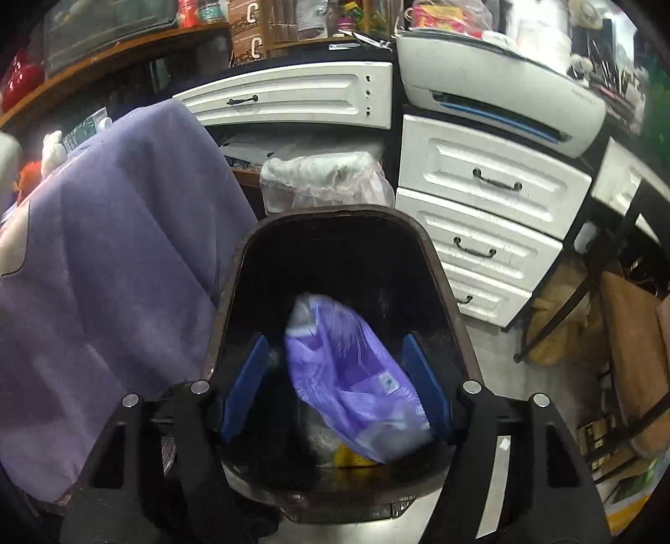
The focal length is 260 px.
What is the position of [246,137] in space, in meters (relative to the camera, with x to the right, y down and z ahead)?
(-0.329, -0.498, 0.828)

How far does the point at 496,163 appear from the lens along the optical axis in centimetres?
40.3

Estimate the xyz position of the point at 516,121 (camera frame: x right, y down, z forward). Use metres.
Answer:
(0.325, -0.266, 0.316)

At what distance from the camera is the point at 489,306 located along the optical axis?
65.2cm

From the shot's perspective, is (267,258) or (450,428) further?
(267,258)

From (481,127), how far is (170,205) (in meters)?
0.510

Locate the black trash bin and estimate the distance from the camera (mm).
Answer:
[235,276], 237 mm

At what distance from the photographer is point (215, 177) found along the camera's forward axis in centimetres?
28.7

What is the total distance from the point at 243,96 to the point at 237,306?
0.606 meters

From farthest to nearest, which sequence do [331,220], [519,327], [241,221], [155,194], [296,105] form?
[519,327] > [296,105] > [241,221] > [331,220] > [155,194]

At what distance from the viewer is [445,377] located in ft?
0.270

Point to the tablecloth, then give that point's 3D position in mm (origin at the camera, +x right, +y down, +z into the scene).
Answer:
(117, 260), at (-141, -7, 123)

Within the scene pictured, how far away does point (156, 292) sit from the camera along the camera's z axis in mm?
158

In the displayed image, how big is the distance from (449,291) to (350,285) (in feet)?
0.621

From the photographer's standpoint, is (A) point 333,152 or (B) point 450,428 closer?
(B) point 450,428

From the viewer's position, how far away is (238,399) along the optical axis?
0.250ft

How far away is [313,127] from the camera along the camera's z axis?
0.650m

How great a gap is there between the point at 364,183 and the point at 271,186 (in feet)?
0.907

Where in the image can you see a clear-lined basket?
(323,176)

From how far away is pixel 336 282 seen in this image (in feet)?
1.253

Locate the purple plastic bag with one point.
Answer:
[356, 385]
